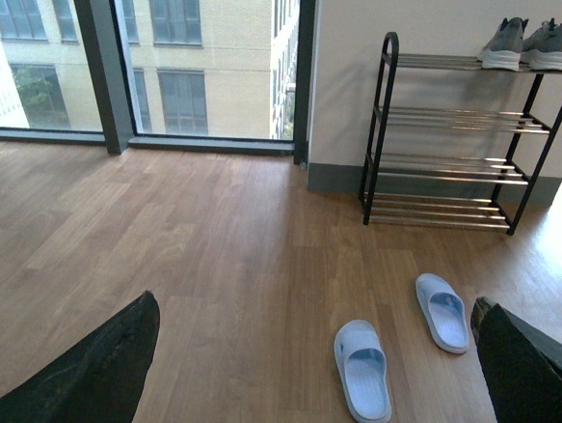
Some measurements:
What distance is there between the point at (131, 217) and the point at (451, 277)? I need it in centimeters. The real-world distance between the point at (131, 217) and the point at (451, 277) is approximately 92 centimeters.
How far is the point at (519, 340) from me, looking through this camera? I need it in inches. The camera sees the point at (519, 340) at a depth of 3 inches.
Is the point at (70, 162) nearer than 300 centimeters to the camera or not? Yes.
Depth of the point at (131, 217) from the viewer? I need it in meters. The point at (131, 217) is at a depth of 1.17 meters.
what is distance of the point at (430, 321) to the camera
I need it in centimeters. Measured from the camera, the point at (430, 321) is 79 centimeters away.
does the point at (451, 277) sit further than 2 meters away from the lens No.
